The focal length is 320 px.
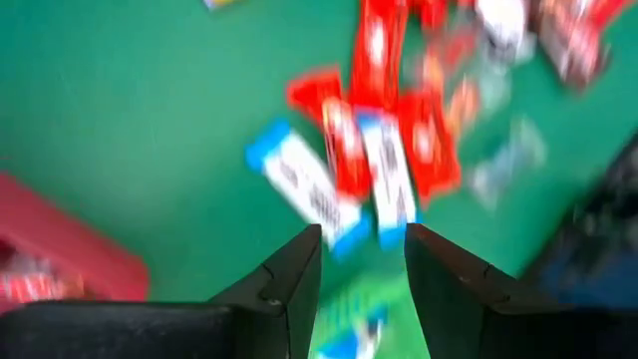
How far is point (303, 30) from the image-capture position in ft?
0.709

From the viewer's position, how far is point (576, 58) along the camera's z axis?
25.4 centimetres

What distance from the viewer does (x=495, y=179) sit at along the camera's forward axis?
248 mm

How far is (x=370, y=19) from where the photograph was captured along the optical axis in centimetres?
21.5

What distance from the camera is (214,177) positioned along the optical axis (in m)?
0.206

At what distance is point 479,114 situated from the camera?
0.247m

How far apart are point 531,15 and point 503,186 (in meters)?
0.135

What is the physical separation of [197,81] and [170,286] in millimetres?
131

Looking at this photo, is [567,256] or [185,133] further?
[567,256]

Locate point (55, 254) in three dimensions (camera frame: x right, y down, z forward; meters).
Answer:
(-0.136, 0.037, 0.162)

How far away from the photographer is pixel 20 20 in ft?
0.585

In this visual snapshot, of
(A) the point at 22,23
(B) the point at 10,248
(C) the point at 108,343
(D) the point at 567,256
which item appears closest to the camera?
(C) the point at 108,343

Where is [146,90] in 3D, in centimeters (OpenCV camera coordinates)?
(-10.7, -5.6, 19.5)

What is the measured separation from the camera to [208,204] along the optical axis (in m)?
0.206

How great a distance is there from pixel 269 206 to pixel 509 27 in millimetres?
212

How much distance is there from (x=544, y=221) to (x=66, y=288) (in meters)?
0.343

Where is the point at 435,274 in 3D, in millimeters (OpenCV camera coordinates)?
(28, 22, 78)

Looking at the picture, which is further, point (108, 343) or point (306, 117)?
point (306, 117)

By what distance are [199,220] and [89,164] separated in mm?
71

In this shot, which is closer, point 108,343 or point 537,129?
point 108,343

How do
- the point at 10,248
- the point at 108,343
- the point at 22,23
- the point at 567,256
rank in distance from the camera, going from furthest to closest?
the point at 567,256 > the point at 22,23 > the point at 10,248 > the point at 108,343

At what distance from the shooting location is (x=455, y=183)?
0.809ft

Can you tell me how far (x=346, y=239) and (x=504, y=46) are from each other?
181mm
